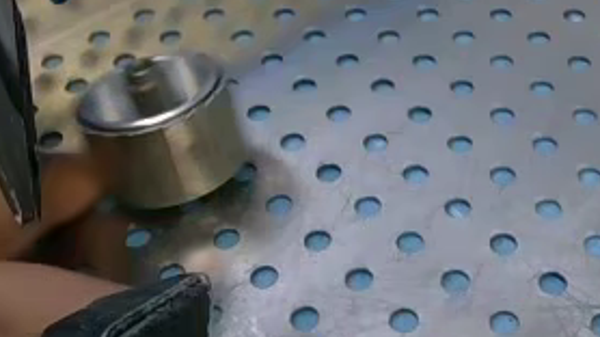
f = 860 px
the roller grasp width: 1.3 inches
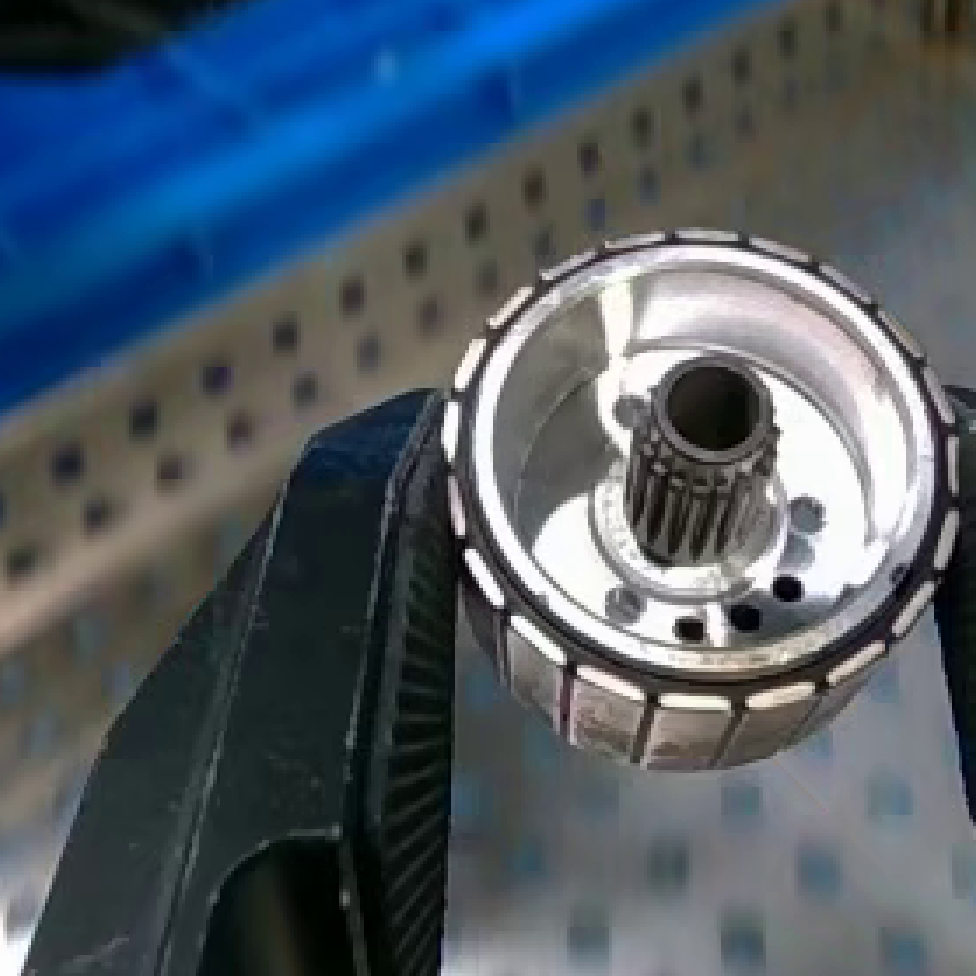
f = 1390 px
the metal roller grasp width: 1.2 inches
